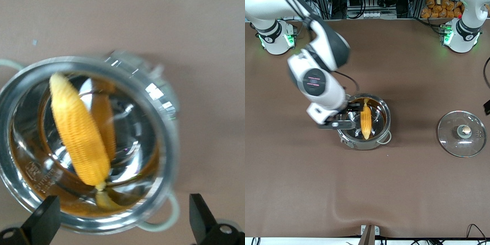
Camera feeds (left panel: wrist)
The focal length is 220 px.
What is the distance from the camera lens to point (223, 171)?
0.37m

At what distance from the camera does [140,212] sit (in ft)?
0.90

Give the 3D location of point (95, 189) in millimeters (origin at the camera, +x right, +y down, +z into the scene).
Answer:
(-39, 98, 323)

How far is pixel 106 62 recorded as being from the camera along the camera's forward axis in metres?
0.23

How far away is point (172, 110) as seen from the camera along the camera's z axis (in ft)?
0.83

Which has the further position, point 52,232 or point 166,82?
point 166,82

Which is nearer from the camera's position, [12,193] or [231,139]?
[12,193]

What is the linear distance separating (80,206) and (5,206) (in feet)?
0.86

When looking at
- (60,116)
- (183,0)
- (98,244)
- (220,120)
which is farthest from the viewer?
(98,244)

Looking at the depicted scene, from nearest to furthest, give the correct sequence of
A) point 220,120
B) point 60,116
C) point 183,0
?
point 60,116, point 183,0, point 220,120

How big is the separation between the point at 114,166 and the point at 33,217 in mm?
216

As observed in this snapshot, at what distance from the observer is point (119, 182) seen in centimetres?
32.3

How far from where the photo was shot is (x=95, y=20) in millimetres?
337

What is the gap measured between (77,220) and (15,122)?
150 millimetres

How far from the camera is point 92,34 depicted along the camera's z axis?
1.131 ft

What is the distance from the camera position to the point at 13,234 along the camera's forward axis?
10.8 centimetres

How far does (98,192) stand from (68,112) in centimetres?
14.2

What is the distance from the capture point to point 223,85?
325mm

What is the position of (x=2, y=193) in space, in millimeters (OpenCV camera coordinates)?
(-244, 146, 470)

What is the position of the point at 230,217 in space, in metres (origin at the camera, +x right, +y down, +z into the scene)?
(0.197, 0.173, 0.386)

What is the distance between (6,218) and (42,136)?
0.900ft

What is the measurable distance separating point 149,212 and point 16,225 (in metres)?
0.33

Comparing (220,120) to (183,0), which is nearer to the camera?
(183,0)
